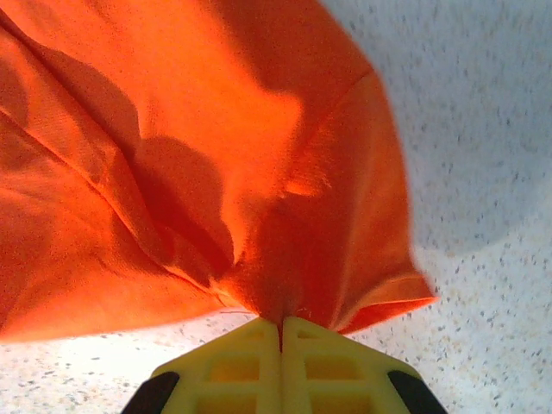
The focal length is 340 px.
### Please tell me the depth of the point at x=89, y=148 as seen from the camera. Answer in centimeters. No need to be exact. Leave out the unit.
20

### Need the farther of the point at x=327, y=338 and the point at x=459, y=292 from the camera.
point at x=459, y=292

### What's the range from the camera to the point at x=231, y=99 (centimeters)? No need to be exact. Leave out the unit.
20

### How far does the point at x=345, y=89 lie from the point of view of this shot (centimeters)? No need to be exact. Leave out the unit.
19

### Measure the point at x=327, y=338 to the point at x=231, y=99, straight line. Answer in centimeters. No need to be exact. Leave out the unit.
16

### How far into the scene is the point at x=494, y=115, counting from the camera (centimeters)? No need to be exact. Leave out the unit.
21

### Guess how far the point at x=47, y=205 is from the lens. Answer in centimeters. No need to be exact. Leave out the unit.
20

